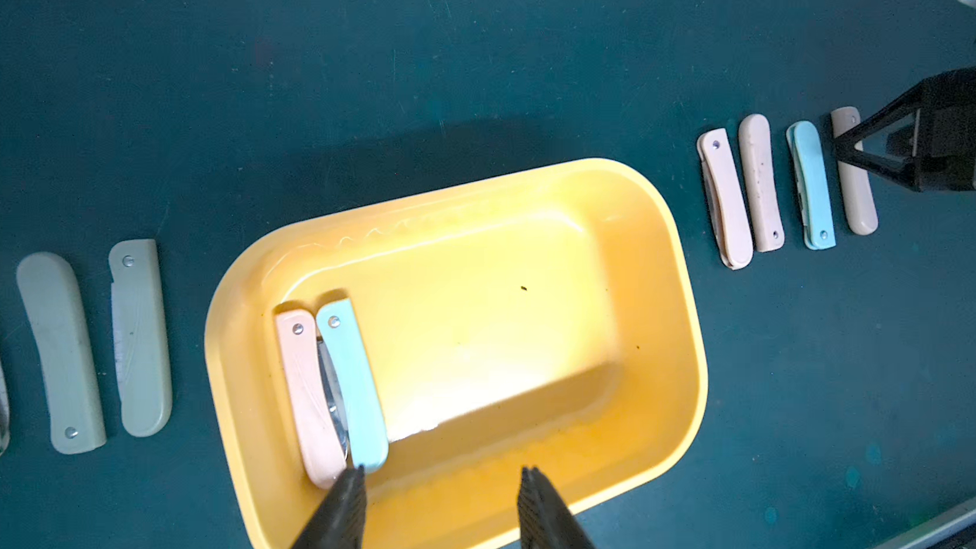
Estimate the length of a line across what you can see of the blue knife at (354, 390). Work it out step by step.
Actual size ≈ 9.4 cm
Edge pixels: (331, 303), (376, 469)
Apparent size = √((376 − 331)² + (469 − 303)²) = 172 px
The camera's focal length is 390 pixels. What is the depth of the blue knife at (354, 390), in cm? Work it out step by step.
Depth = focal length × actual size ÷ apparent size = 390 × 9.4 ÷ 172 = 21.3 cm
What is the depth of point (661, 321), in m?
0.23
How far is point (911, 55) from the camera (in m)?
0.34
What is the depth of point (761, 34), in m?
0.31
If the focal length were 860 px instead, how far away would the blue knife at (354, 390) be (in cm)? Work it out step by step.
Depth = focal length × actual size ÷ apparent size = 860 × 9.4 ÷ 172 = 47.0 cm
